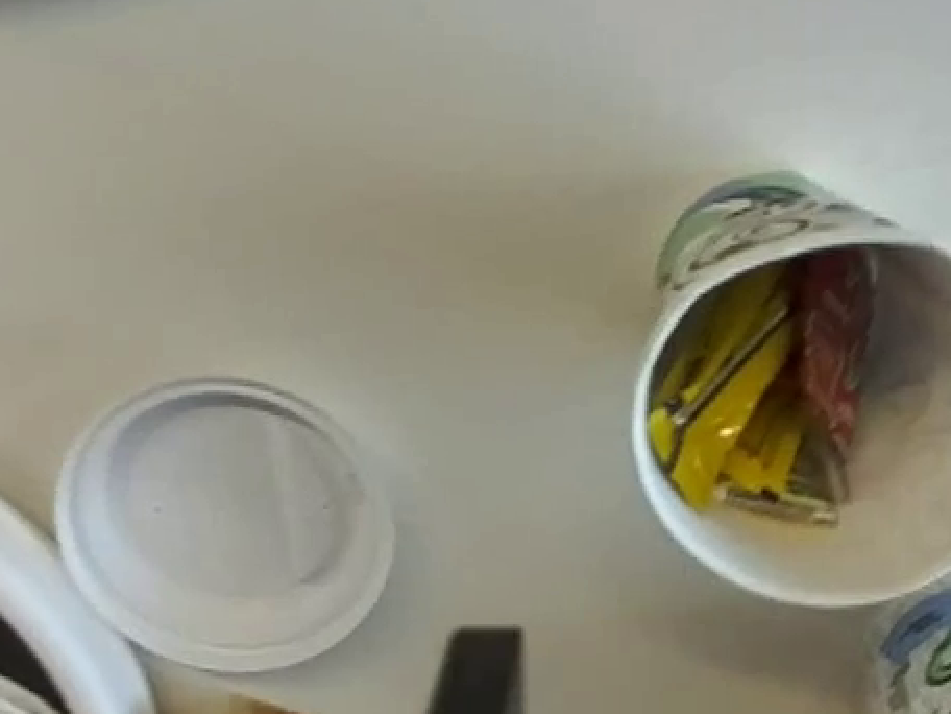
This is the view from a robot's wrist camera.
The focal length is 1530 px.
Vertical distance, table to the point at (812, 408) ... 6.9 centimetres
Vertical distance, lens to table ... 41.0 centimetres
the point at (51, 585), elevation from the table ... 2.4 centimetres
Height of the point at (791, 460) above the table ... 7.0 centimetres
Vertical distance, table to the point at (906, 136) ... 0.0 centimetres
